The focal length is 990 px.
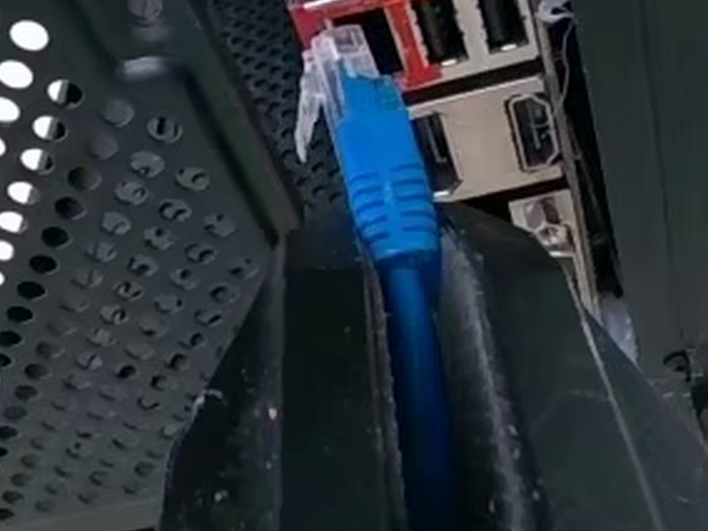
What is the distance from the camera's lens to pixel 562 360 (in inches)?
2.72

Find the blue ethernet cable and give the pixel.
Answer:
(382,178)

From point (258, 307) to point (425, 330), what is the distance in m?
0.015

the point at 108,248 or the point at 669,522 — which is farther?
the point at 108,248

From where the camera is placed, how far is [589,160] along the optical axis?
0.163 meters

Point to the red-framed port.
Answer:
(380,36)

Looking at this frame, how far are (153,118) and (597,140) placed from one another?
70 mm

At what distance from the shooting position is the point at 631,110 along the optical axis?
151mm

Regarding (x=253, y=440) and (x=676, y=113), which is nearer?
(x=253, y=440)

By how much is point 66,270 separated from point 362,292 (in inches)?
4.17

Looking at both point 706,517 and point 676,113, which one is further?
point 676,113

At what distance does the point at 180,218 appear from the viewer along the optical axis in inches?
6.30

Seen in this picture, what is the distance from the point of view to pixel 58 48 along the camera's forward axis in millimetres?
134

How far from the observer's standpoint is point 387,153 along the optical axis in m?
0.096

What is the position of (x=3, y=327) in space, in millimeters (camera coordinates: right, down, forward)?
(-64, 11, 179)

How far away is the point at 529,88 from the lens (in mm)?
150

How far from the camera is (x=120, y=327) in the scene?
0.593 feet

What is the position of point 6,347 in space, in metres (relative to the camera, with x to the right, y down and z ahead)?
(-0.065, 0.015, 0.183)

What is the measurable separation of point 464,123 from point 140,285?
0.206ft
